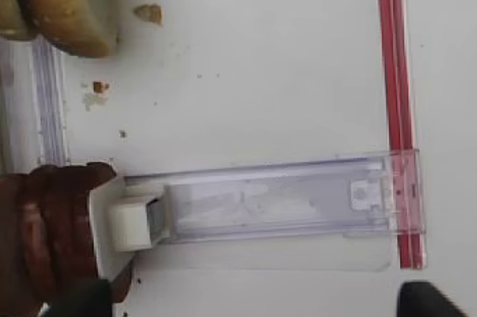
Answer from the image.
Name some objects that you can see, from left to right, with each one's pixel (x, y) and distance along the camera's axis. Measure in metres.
1. brown burger patty: [37, 252]; 0.271 m
2. brown burger patty: [70, 266]; 0.273 m
3. brown burger patty: [98, 173]; 0.288 m
4. clear plastic rail: [381, 194]; 0.311 m

